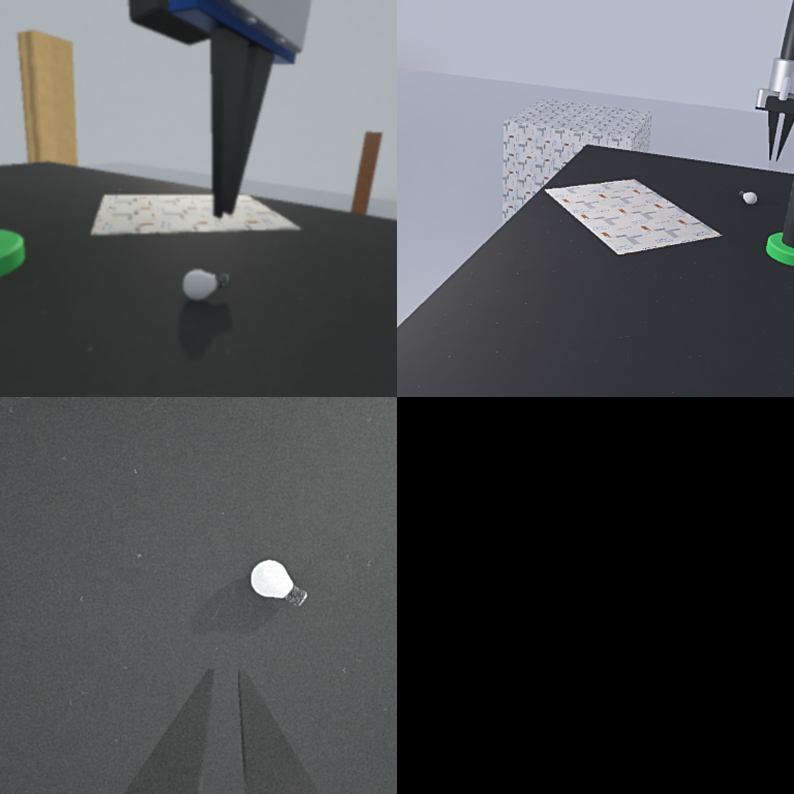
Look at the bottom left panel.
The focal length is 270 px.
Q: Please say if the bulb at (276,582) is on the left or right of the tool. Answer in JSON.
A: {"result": "right"}
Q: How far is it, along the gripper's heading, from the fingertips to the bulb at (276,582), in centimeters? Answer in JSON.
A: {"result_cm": 6.4}
